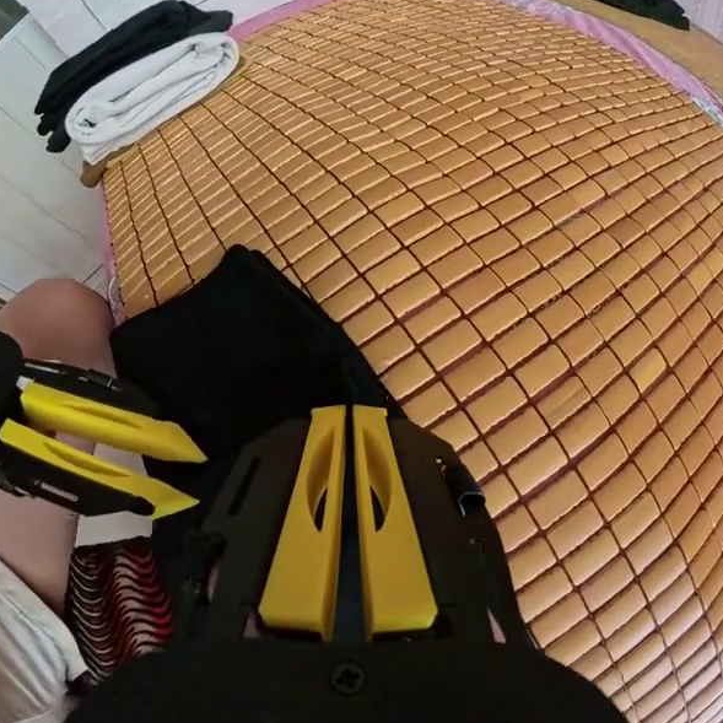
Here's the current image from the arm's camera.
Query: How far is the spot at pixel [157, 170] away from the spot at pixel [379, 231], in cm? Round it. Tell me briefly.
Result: distance from the spot at pixel [157, 170] to the spot at pixel [379, 231] is roughly 35 centimetres
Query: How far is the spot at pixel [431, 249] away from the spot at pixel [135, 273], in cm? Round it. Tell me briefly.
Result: distance from the spot at pixel [431, 249] to the spot at pixel [135, 273] is roughly 31 centimetres
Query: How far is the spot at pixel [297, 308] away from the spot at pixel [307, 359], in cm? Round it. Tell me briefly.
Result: distance from the spot at pixel [297, 308] to the spot at pixel [307, 359] is roughly 4 centimetres
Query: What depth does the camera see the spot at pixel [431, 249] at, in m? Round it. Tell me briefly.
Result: The spot at pixel [431, 249] is at a depth of 0.26 metres.
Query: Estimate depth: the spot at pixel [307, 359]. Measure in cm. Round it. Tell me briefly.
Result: From where the picture was taken, the spot at pixel [307, 359] is about 25 centimetres away.
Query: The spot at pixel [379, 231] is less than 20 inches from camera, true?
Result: Yes.
